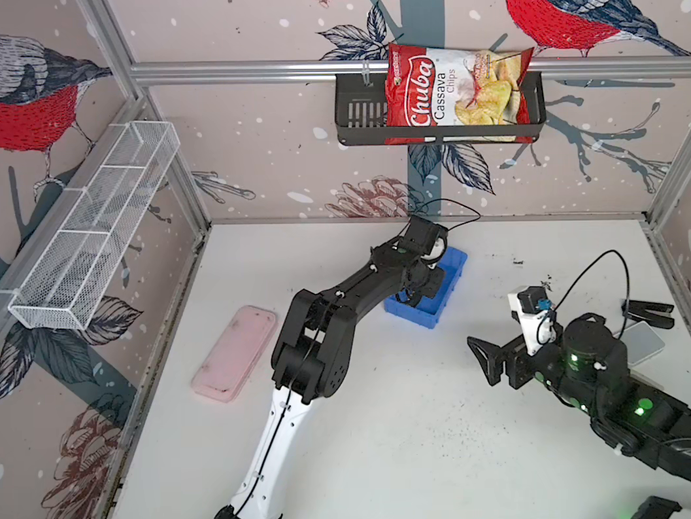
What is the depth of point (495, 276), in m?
1.117
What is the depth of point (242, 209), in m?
1.246
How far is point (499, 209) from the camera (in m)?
1.252
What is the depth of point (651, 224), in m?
1.258
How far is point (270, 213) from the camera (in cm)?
127.0
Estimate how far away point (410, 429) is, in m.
0.889
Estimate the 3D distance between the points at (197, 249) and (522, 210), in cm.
85.8
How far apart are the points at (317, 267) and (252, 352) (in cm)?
27.5
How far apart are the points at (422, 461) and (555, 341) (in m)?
0.358
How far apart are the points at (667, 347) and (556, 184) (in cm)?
46.2
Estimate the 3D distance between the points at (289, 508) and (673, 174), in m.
1.109
